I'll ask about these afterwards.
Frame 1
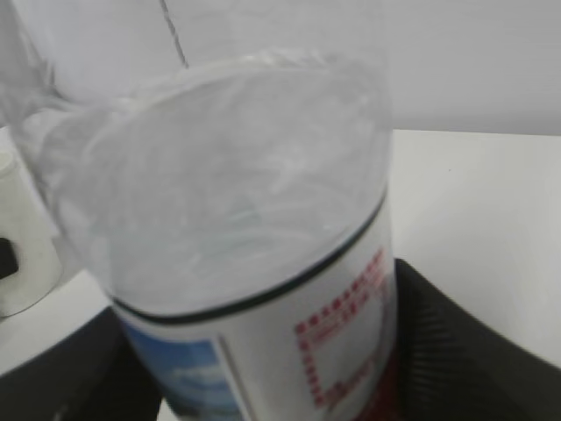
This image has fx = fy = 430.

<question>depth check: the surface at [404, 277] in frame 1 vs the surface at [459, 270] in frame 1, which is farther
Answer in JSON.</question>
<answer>{"result": "surface at [459, 270] in frame 1"}</answer>
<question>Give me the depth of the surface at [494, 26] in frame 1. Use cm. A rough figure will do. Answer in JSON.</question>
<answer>{"result_cm": 32}</answer>
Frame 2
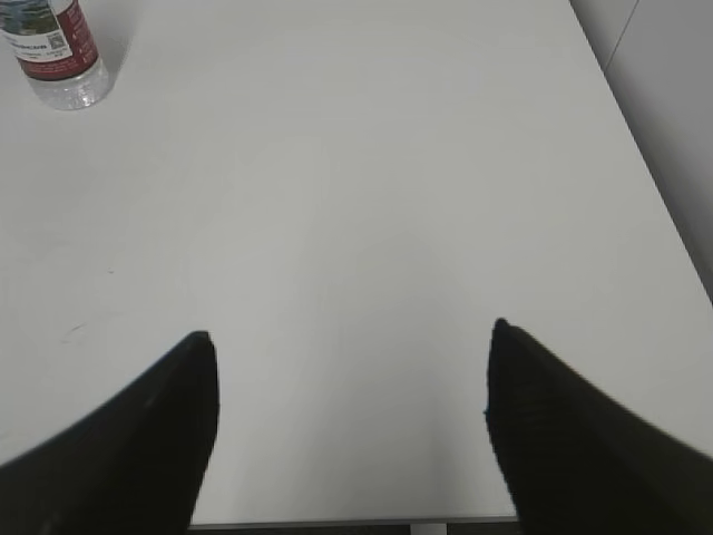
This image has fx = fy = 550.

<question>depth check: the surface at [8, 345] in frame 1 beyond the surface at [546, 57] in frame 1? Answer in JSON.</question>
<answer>{"result": false}</answer>
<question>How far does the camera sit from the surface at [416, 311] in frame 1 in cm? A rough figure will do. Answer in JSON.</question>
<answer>{"result_cm": 9}</answer>
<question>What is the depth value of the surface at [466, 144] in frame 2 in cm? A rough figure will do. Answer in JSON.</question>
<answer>{"result_cm": 44}</answer>
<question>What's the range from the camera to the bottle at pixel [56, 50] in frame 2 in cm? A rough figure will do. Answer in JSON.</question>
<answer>{"result_cm": 39}</answer>
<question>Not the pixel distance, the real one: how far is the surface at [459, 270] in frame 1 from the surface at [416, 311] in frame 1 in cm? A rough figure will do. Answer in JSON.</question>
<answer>{"result_cm": 15}</answer>
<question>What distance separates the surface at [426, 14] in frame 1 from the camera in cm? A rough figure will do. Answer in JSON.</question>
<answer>{"result_cm": 35}</answer>
